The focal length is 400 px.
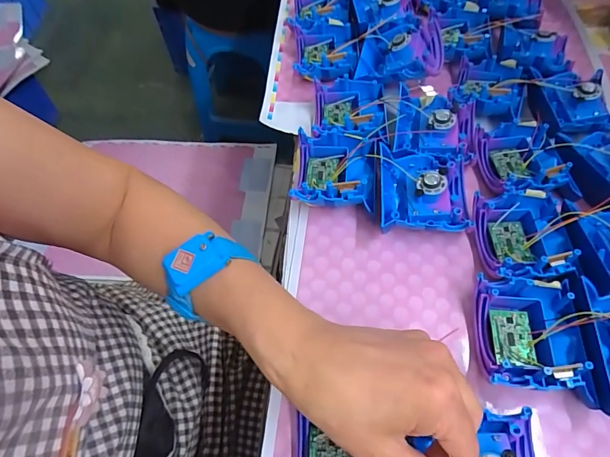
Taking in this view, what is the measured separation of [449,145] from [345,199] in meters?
0.125

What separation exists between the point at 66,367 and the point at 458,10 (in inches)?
21.44

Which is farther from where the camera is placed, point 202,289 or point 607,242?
point 607,242

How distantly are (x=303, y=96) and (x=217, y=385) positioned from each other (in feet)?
1.120

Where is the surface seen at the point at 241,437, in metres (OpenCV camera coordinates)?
(-0.068, 0.228, 0.447)

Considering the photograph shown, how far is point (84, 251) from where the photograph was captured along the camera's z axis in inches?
12.78

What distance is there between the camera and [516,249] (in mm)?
333

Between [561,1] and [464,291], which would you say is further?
[561,1]

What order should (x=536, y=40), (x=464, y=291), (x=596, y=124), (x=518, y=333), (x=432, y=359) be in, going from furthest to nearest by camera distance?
(x=536, y=40) → (x=596, y=124) → (x=464, y=291) → (x=518, y=333) → (x=432, y=359)

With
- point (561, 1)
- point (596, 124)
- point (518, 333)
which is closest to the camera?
point (518, 333)

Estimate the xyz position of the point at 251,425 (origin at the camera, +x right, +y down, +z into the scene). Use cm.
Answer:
(-5.8, 21.5, 44.7)

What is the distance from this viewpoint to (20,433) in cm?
19.1

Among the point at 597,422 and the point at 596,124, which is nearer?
the point at 597,422

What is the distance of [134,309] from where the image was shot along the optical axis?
442mm

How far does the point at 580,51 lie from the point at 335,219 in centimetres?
39.3

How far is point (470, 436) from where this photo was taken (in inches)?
7.93

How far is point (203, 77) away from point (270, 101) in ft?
2.702

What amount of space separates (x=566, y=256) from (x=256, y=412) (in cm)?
34.8

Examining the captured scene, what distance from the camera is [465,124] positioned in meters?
0.421

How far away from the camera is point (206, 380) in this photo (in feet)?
1.475

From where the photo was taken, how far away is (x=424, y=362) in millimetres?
204

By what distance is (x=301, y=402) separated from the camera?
20.9 centimetres

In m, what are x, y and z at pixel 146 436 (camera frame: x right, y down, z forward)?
(-0.133, 0.177, 0.355)
